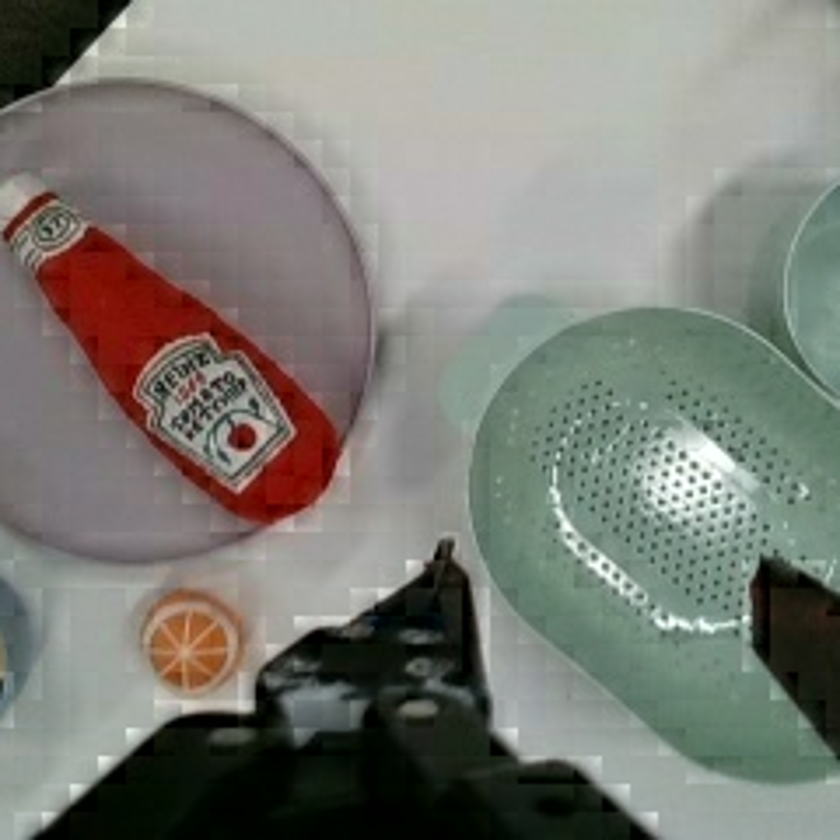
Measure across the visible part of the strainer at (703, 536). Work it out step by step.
True size: about 17.8 cm
Endpoints: (588, 670), (824, 398)
Size in the image = sqrt((824 - 588)^2 + (670 - 398)^2) = 360 px
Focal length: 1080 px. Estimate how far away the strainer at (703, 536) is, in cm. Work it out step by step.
Depth = focal length * true size / size in the image = 1080 * 17.8 / 360 = 53.4 cm
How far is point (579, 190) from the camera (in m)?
0.593
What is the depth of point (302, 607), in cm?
58.7
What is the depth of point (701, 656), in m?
0.557
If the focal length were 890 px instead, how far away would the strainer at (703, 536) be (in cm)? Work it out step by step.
Depth = focal length * true size / size in the image = 890 * 17.8 / 360 = 44.0 cm
